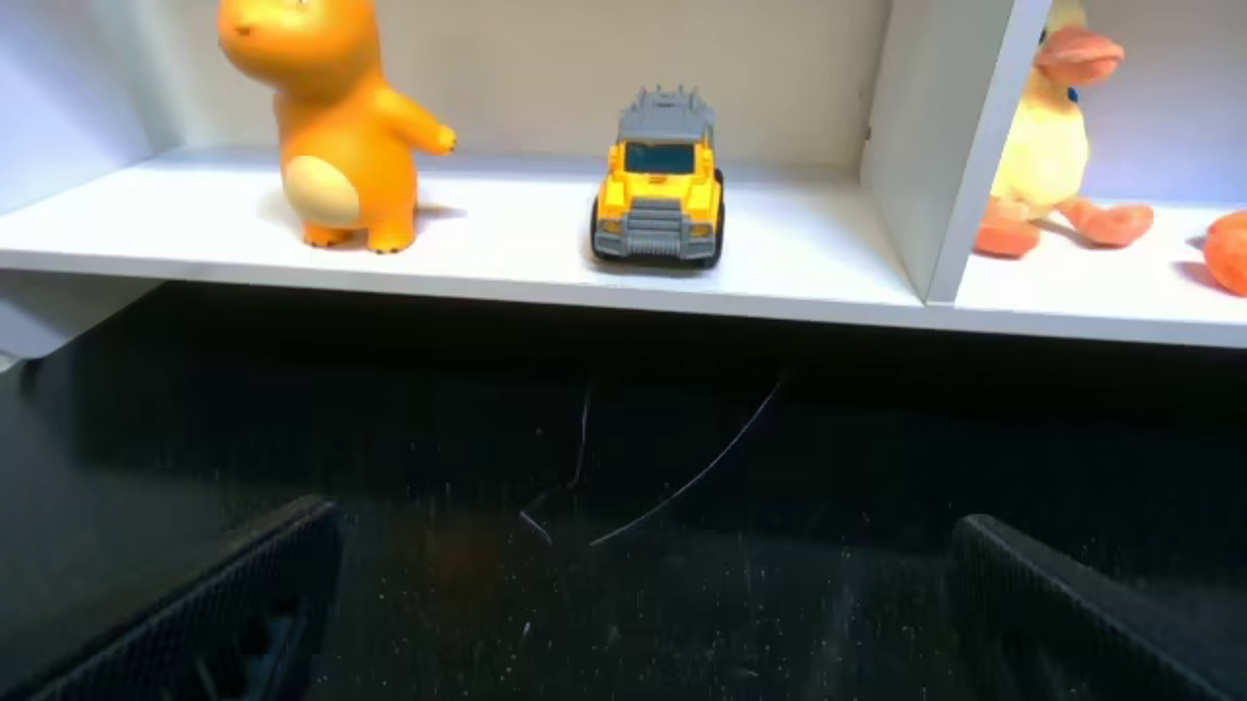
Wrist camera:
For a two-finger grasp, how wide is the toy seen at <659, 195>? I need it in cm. 5.3 cm
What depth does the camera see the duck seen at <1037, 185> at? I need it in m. 0.318 m
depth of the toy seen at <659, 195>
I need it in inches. 11.2 in
